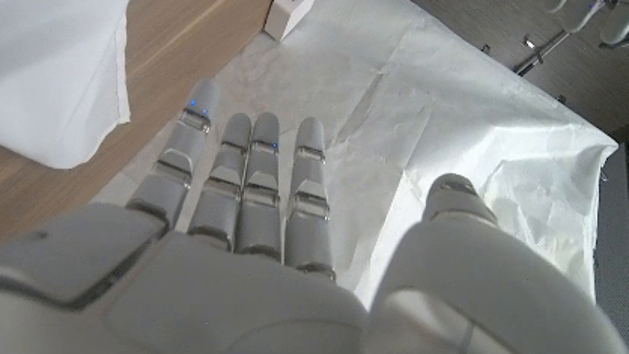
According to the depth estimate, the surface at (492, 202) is 26.8 inches from the camera.
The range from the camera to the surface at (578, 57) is 66.3 inches.
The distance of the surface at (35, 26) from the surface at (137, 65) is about 6.2 inches.
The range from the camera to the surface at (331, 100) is 24.7 inches.
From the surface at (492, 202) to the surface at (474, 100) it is 8.3 inches.
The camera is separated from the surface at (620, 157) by 67.7 inches.
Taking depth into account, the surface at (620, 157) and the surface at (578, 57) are 19.0 inches apart.
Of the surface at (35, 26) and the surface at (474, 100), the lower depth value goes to the surface at (35, 26).
